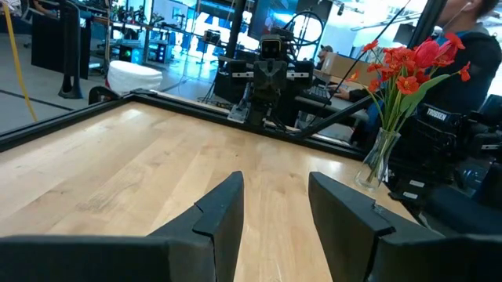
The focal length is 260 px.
the red bloom at 409,85 position wrt fingertips - 257 mm to the right, then 2 mm up, then 347 mm forward
